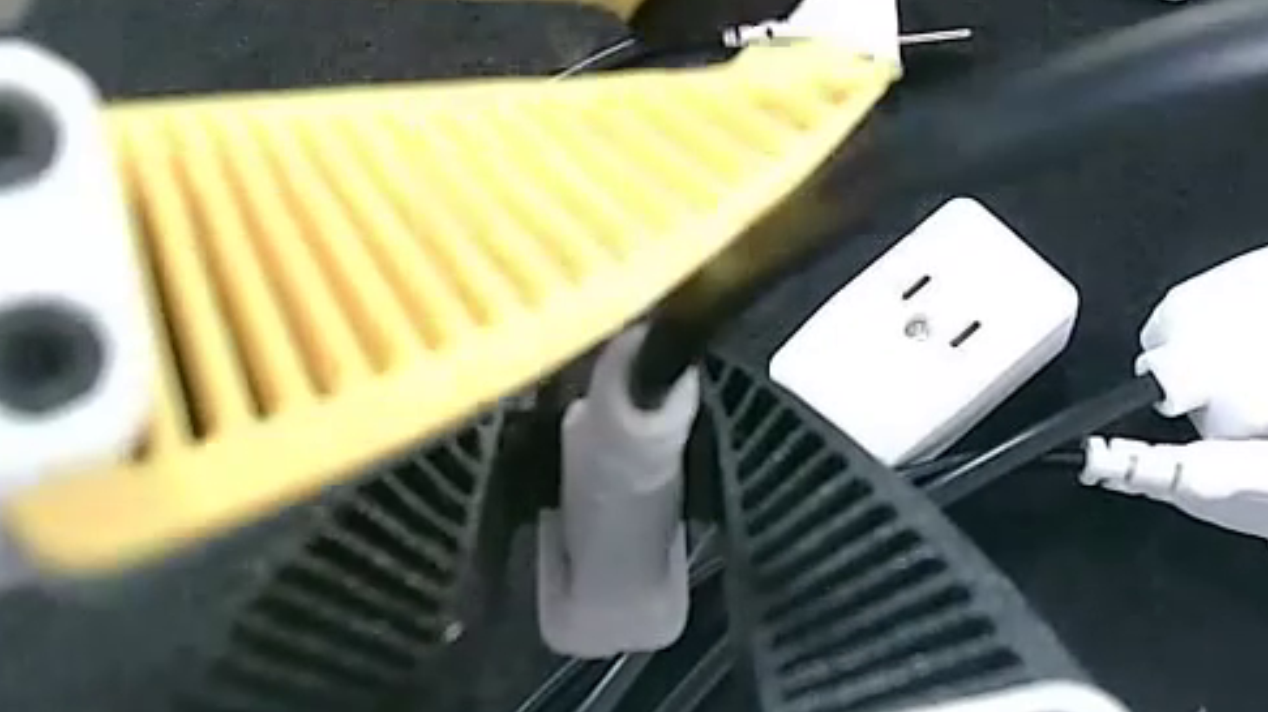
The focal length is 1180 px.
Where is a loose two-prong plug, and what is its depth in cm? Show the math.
Position in the image: (1258, 483)
Edge pixels: (1256, 438), (1259, 537)
Size in the image = sqrt((1259 - 1256)**2 + (537 - 438)**2) = 99 px
Actual size ~ 1.6 cm
Distance from the camera = focal length * actual size / size in the image = 1180 * 1.6 / 99 = 19.1 cm
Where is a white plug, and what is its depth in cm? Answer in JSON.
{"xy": [614, 509], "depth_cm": 10.9}
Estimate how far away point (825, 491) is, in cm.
10.1
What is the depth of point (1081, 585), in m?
0.197
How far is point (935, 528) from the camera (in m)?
0.095
